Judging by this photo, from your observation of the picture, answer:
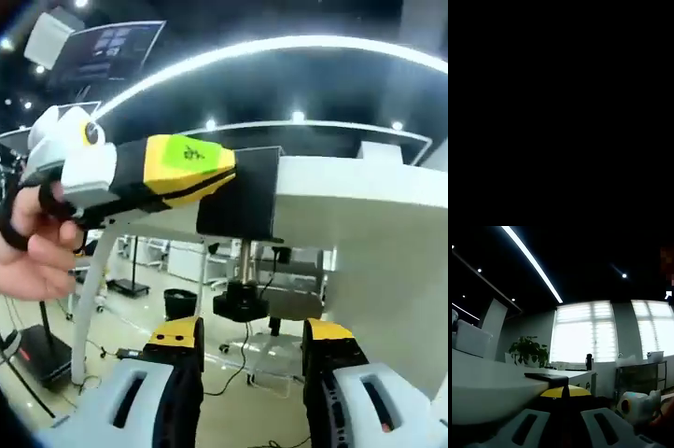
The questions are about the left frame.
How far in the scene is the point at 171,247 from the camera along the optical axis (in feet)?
10.611

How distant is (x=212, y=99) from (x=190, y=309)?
2992mm

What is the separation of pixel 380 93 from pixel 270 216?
3.118 metres

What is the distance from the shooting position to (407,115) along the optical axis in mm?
1653

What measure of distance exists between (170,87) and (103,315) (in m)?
3.134

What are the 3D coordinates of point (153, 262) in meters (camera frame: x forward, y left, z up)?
(3.419, 1.309, -0.696)

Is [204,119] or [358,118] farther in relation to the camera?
[204,119]

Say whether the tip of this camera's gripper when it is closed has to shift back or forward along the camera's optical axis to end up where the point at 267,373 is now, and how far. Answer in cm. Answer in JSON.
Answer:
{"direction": "forward", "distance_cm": 68.6}

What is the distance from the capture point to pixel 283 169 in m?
0.103

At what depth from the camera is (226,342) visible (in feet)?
3.847

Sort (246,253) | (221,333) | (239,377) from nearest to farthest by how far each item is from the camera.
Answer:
(246,253) < (239,377) < (221,333)

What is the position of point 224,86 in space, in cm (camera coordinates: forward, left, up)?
(242.7, 7.9, 204.3)

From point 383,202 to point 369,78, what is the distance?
289.0cm

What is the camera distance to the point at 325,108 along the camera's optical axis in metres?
2.350

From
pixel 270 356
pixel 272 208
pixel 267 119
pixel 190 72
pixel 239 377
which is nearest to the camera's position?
pixel 272 208

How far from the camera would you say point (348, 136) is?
8.814 feet

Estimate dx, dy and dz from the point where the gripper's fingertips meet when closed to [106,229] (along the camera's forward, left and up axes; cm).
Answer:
(45.6, 42.9, 3.6)

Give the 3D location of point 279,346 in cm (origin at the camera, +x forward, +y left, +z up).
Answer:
(103.9, -32.1, -78.2)

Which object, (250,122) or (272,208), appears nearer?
(272,208)

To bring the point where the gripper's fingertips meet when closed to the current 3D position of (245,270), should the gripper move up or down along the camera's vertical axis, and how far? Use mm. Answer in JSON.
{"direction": "up", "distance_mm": 25}

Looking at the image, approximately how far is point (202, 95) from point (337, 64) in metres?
2.070

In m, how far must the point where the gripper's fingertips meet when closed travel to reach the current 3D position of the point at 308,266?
1.190

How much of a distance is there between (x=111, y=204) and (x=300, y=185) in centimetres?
11.0

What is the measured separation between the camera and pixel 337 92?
77.71 inches

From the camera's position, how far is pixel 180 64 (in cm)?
175.0

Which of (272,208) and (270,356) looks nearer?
(272,208)

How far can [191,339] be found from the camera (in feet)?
0.261
